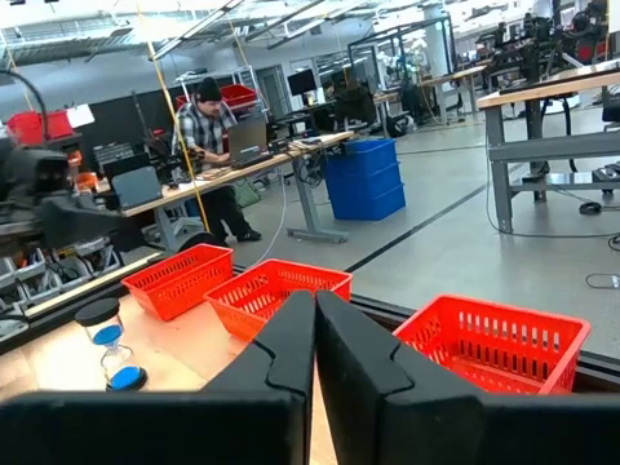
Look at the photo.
The camera depth at pixel 271,31 is 4.75 m.
The camera depth at pixel 575,66 is 1.92 m.
The camera depth at pixel 583,177 is 2.47 m.
The camera depth at pixel 535,118 is 2.66 m.
The camera depth at pixel 557,211 is 2.61 m.
The camera depth at pixel 372,62 is 5.09 m.
In this image, the depth of pixel 227,375 is roughly 0.06 m.
Measured in 3D, the distance from pixel 372,62 to pixel 583,177 is 3.24 m.
